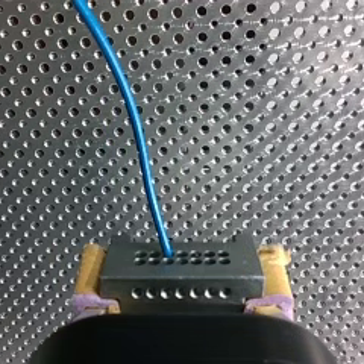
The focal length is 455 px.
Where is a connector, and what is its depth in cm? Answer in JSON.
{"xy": [179, 275], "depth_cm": 11.1}
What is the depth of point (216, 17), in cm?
37.6
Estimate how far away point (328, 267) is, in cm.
47.4
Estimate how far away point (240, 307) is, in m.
0.114
